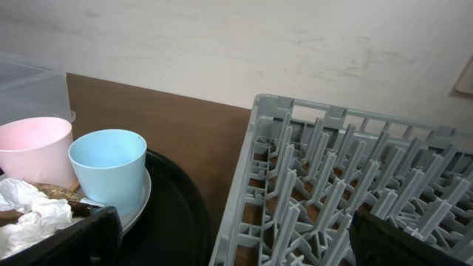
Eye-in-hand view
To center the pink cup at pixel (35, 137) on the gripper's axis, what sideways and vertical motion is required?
Move 24.5 cm left and 5.5 cm down.

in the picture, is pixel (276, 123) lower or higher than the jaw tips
Pixel (276, 123) is higher in the picture.

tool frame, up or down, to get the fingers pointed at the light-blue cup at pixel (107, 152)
It's down.

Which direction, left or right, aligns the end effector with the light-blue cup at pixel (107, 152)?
Looks like left.

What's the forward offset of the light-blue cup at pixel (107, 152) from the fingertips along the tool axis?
Approx. 18.3 cm.

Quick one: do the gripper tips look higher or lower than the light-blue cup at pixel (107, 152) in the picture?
The gripper tips are lower in the picture.

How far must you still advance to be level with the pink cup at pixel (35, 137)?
18.8 cm or so.

